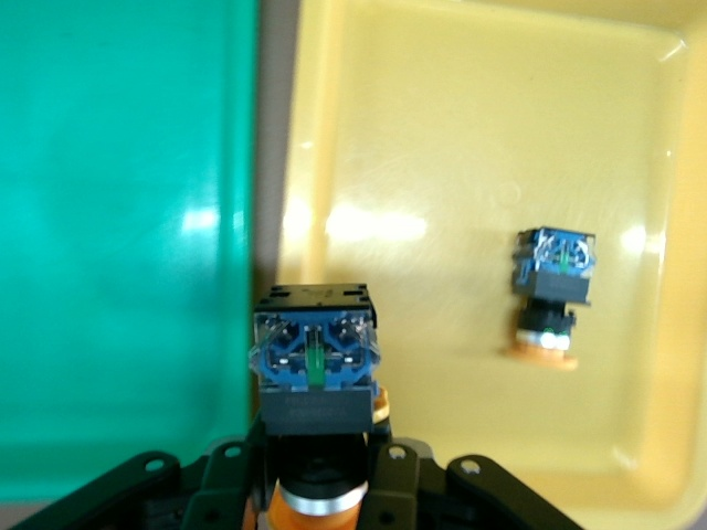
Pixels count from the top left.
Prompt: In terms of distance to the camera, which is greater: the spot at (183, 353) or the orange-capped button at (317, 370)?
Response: It's the spot at (183, 353).

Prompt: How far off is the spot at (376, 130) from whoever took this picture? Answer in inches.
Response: About 9.9 inches from the camera.

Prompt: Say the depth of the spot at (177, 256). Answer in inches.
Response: Estimated at 9.5 inches.

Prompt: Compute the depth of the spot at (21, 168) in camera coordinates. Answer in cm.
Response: It's 23.2 centimetres away.

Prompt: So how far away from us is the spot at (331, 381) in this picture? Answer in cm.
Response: Roughly 12.1 centimetres from the viewpoint.

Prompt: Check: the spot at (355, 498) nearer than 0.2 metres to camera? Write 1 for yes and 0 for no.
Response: 1

